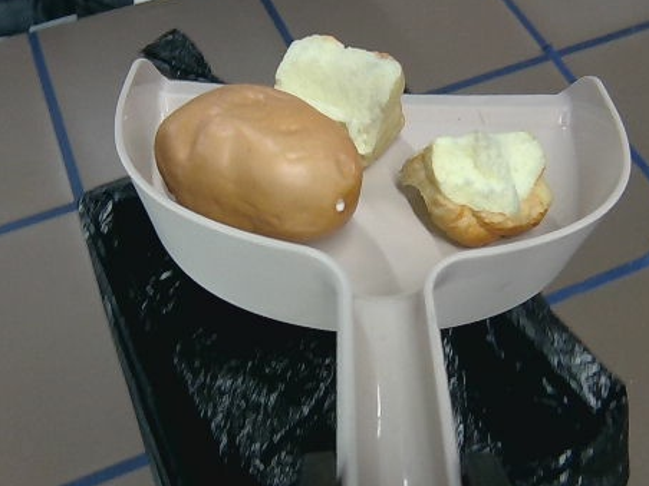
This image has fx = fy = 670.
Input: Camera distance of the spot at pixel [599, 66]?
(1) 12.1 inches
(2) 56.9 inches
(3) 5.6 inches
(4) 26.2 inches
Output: (4) 26.2 inches
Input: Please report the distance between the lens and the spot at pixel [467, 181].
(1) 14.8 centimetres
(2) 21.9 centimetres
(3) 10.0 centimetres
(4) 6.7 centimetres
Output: (2) 21.9 centimetres
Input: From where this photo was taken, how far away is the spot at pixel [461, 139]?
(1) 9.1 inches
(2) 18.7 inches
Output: (1) 9.1 inches
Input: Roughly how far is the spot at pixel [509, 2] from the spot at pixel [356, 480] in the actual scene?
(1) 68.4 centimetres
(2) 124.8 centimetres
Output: (1) 68.4 centimetres
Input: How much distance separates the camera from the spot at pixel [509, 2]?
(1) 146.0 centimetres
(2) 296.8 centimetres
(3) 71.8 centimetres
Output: (3) 71.8 centimetres
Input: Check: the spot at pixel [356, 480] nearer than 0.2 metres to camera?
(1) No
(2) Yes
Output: (2) Yes
